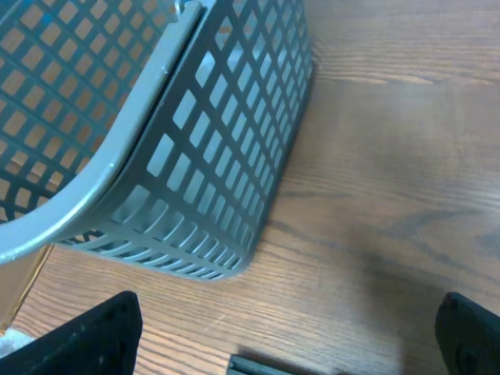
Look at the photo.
Given the wrist camera frame, should the end effector be moved up or down to point directly at the grey basket at pixel <127, 100>?
Shift up, then it points at the grey basket at pixel <127, 100>.
How far is the grey basket at pixel <127, 100> in front of your fingers, counting only the gripper's forward direction? A rough figure will do.
I'd say 11 centimeters.
Give the horizontal offset in the image from the fingertips to the grey basket at pixel <127, 100>. A rough figure will do.
Approximately 8 centimeters to the left.
